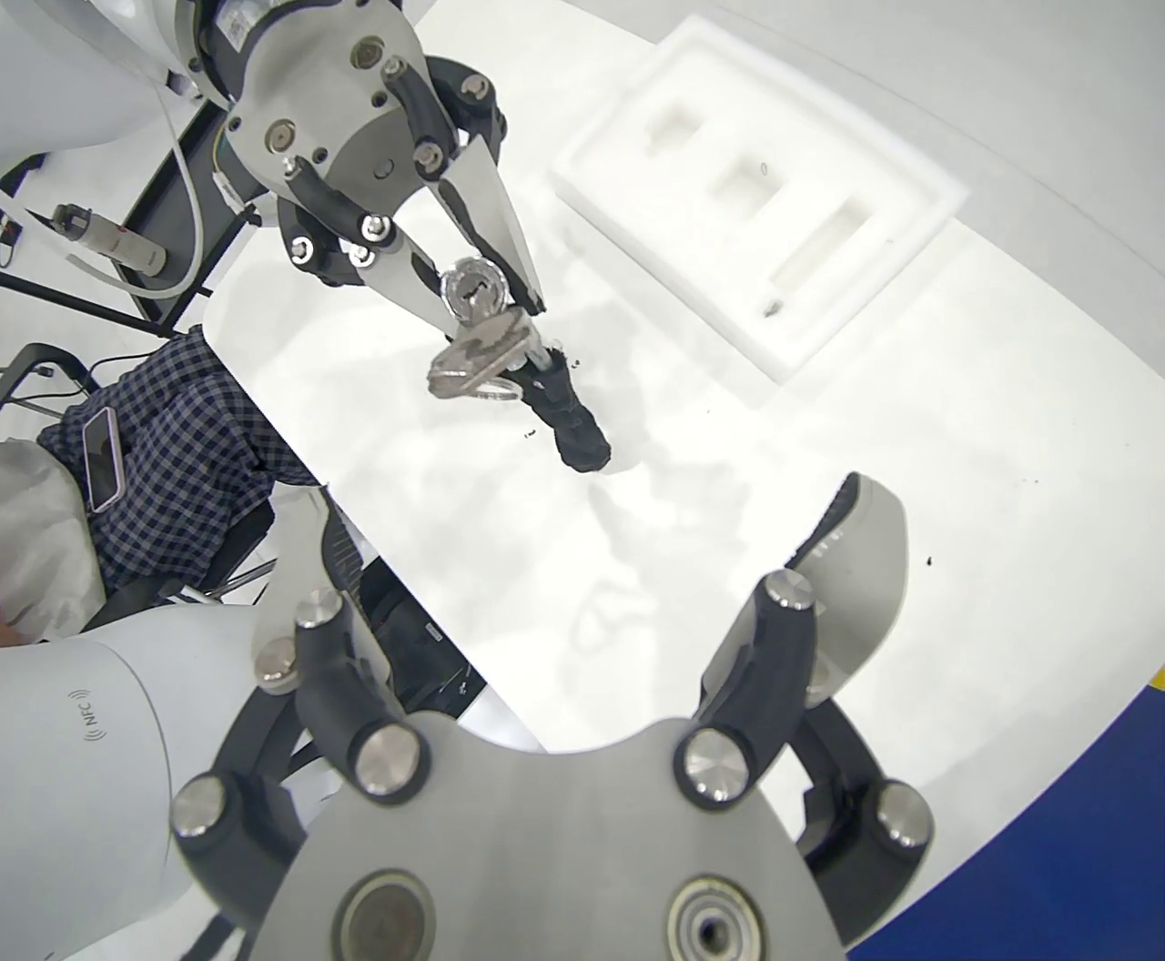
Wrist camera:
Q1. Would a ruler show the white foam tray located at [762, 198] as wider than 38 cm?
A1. no

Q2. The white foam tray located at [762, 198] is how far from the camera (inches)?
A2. 14.5

